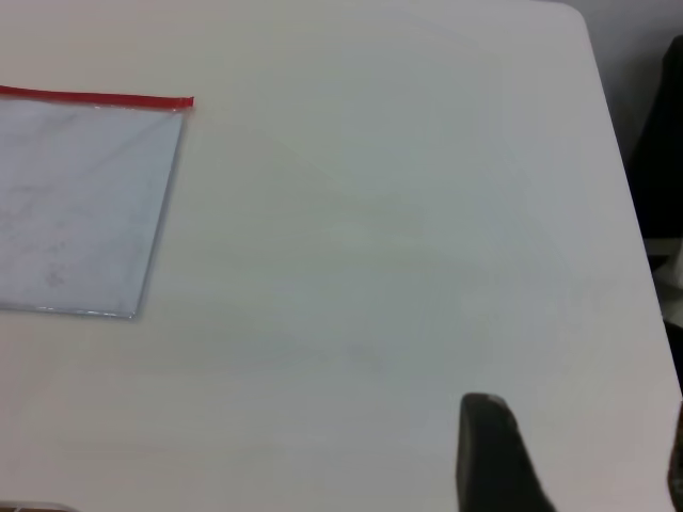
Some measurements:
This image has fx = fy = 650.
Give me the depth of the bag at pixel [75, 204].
22.4 inches.
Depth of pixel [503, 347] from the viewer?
20.2 inches.
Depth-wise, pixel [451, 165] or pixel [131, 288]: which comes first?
Pixel [131, 288].
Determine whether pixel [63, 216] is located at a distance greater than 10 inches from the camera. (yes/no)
Yes.
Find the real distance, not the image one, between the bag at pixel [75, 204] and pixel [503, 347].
15.0 inches.
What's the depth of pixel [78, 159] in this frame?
23.5 inches.
